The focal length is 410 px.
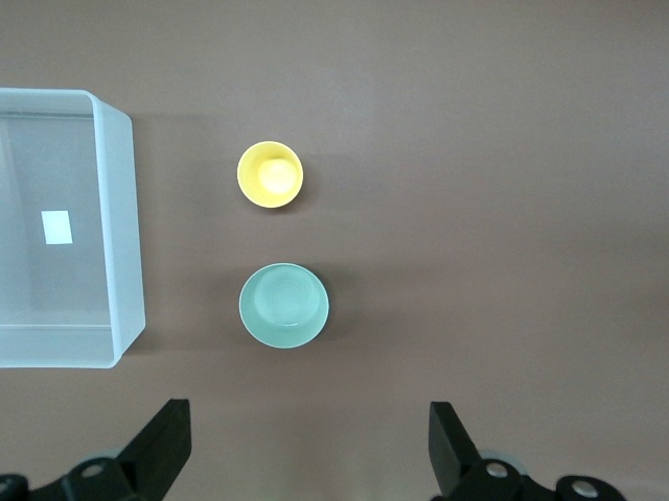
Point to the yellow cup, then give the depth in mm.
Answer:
(270, 174), 545 mm

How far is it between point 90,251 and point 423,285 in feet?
1.56

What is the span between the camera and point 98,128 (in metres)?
0.44

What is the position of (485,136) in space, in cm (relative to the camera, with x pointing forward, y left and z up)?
(55.4, -20.3, 16.4)

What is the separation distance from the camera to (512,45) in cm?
53.2

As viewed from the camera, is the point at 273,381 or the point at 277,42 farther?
the point at 273,381

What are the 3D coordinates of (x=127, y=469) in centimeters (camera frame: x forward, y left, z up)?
(11.1, 5.8, -5.9)

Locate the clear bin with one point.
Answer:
(125, 240)

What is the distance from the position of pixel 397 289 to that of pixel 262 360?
0.23 m

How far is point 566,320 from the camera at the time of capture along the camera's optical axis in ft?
2.01

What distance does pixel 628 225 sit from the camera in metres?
0.59

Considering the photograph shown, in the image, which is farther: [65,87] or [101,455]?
[101,455]

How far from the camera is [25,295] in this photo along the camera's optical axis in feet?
1.88

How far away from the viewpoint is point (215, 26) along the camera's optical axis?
1.689 feet

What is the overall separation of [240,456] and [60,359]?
302mm

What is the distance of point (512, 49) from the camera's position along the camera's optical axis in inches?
21.01

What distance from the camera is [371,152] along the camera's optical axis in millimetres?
553

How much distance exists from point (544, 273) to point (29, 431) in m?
0.81

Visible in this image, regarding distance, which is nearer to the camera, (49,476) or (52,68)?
(52,68)

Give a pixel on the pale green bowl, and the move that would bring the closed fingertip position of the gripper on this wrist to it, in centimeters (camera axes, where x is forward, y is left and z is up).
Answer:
(283, 305), offset (42.7, 6.8, -1.1)
